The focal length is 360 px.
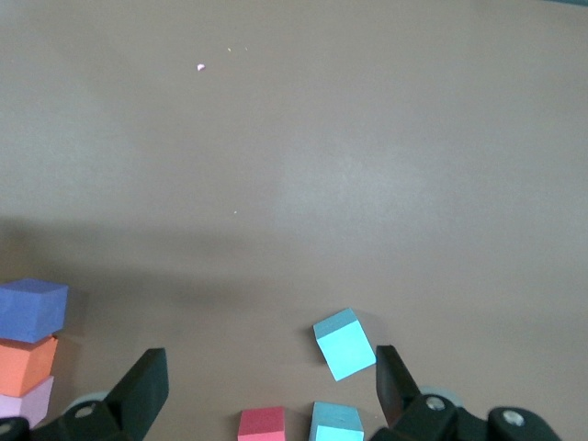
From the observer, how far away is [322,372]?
507 mm

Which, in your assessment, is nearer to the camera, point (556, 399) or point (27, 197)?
point (27, 197)

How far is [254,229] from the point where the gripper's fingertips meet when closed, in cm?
34.0

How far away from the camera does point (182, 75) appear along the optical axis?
48.7 centimetres

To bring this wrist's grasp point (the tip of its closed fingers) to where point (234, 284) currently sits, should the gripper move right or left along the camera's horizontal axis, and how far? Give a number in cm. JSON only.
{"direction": "left", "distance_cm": 7.5}

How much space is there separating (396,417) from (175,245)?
0.428m

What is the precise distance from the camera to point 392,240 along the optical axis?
504 mm

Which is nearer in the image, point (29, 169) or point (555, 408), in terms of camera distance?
point (29, 169)

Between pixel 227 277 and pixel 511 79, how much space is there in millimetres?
490

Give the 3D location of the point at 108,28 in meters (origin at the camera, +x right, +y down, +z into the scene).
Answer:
(-0.256, -0.265, 0.482)

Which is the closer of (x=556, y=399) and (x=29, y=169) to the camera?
(x=29, y=169)

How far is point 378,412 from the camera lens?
51.2 cm

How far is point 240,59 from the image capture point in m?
0.488

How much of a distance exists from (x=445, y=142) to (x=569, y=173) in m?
0.188

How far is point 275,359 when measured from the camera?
504 millimetres

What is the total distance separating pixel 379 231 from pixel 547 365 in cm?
31.9

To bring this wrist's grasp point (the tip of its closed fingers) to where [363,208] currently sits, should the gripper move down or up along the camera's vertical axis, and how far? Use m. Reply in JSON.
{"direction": "up", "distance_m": 0.079}

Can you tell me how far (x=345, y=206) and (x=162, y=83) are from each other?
12.03 inches

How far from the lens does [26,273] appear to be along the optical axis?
489mm

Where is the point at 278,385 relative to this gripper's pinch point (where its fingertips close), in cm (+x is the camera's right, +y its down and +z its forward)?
(-1.4, 17.4, 34.2)

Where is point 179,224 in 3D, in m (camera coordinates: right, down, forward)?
(-0.162, 0.004, 0.494)

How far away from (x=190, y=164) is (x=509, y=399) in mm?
572

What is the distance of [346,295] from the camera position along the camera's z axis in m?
0.504

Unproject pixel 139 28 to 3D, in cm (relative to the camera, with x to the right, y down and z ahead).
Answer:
(-21.5, -26.6, 48.3)

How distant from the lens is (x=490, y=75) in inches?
19.66
